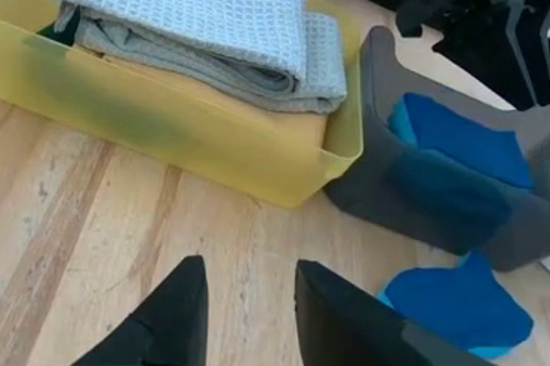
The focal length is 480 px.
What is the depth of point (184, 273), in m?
0.093
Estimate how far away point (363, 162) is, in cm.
32.1
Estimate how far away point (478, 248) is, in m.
0.358
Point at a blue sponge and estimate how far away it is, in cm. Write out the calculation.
Position in the image: (452, 301)
Edges: (416, 269), (529, 334)
Size in pixels = sqrt((529 - 416)^2 + (334 - 269)^2) = 130 px
Real size ≈ 8.7 cm
Distance from the camera = focal length * real size / size in pixels = 480 * 8.7 / 130 = 32.1 cm
